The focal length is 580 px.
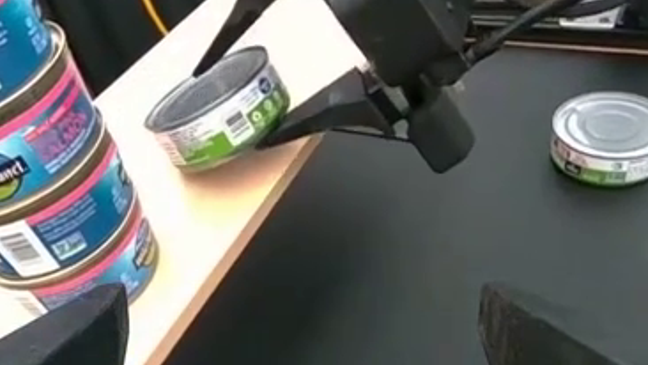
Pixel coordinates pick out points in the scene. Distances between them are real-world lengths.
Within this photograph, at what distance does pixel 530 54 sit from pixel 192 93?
459 mm

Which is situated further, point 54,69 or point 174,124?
point 174,124

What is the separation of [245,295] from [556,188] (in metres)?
0.279

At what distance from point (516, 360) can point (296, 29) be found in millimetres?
412

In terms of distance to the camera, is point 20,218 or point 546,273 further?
point 546,273

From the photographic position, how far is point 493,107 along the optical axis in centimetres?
61.5

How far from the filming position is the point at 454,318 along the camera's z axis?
16.93 inches

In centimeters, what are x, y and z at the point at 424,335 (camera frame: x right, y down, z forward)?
(7.1, 11.1, 42.1)

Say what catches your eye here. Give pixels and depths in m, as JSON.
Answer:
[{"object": "single green tin", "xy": [218, 110], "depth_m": 0.311}]

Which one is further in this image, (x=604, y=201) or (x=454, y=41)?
(x=604, y=201)

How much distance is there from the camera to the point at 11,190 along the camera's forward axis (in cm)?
21.1

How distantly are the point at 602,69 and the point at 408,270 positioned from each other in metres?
0.326

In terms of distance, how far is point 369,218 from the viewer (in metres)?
0.518

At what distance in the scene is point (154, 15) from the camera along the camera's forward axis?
172.9cm

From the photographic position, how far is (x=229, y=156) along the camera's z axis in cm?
32.5

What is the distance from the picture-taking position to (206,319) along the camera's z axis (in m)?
0.456

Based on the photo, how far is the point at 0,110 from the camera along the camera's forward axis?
195 millimetres

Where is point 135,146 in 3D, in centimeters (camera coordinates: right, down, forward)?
(-13.1, -2.5, 38.6)
